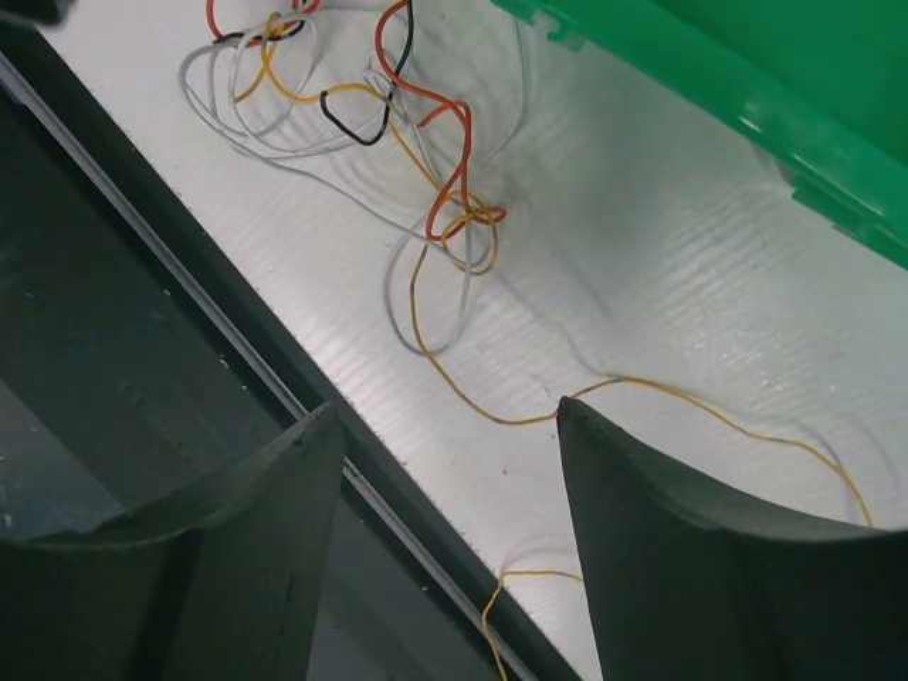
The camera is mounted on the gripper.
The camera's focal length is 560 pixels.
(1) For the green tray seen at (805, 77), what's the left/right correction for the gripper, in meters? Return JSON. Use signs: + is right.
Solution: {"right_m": 0.104}
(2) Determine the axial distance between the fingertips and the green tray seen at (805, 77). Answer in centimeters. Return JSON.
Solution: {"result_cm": 8.2}
